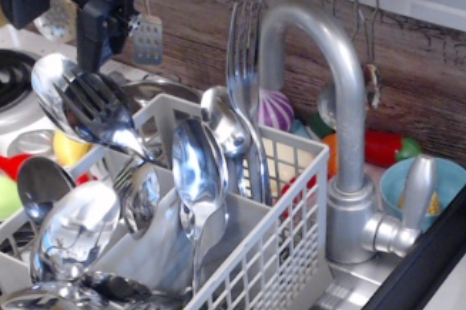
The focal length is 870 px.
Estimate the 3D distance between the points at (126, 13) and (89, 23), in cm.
2.0
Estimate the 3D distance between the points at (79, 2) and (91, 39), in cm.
2.1
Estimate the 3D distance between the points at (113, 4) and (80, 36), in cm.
2.7
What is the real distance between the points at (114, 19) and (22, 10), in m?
0.075
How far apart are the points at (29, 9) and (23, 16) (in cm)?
0.5
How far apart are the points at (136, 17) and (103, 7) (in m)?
0.017
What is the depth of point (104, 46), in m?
0.473
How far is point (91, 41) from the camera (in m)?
0.451
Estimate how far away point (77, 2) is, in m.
0.451
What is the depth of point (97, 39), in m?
0.448
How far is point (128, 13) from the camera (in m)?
0.440
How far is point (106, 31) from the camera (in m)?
0.449
